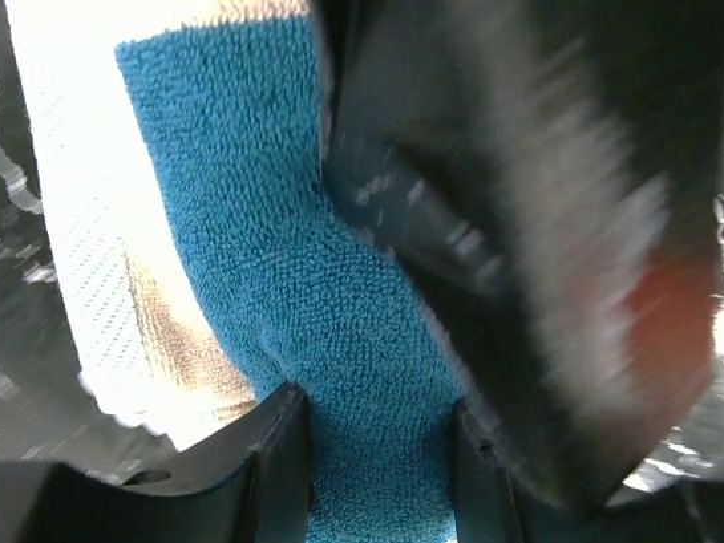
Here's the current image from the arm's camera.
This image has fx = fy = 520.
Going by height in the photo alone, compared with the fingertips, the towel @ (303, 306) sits higher.
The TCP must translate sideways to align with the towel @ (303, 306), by 0.019 metres to the left.
